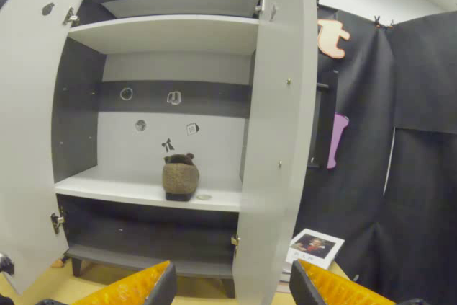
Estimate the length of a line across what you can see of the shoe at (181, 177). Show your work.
True span ≈ 8.1 cm
Opposite edges: (162, 177), (199, 177)
Apparent span = 199 - 162 = 37 px
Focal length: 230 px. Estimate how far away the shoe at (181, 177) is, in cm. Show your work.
Distance = focal length × true span / apparent span = 230 × 8.1 / 37 = 50.4 cm
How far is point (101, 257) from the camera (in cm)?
49.5
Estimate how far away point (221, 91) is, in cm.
69.3
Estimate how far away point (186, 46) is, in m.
0.569
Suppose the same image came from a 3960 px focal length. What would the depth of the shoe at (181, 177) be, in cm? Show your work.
Distance = focal length × true span / apparent span = 3960 × 8.1 / 37 = 866.9 cm
